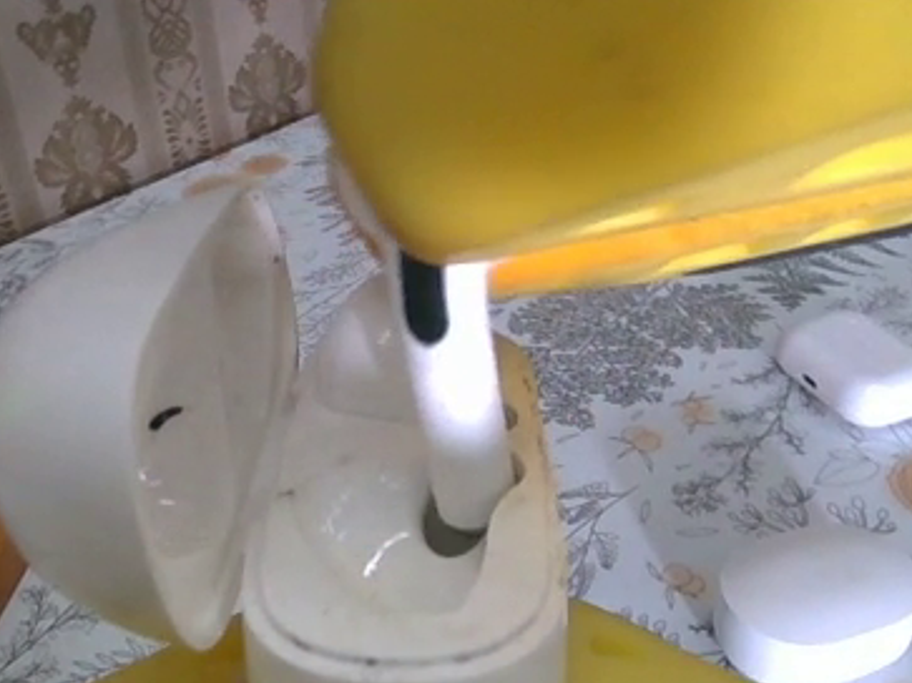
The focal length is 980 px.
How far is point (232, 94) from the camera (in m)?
0.637
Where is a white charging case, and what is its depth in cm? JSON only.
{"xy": [817, 606], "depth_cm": 26.7}
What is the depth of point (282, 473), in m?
0.068
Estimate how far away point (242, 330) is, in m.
0.079
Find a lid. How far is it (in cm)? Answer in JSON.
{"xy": [136, 372], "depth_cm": 5.5}
